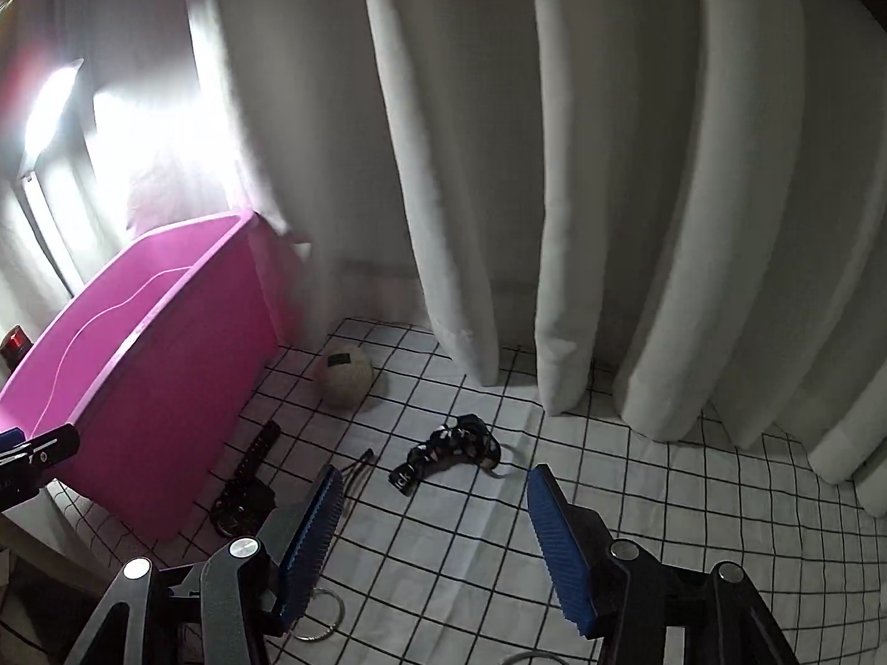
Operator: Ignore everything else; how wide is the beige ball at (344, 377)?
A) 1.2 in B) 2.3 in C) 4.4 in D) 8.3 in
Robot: B
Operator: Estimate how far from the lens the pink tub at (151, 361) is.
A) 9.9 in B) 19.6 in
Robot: A
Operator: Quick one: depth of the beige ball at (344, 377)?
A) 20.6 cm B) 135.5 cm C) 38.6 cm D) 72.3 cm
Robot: C
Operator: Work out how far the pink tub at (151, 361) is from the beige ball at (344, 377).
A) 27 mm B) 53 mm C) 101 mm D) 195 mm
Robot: D
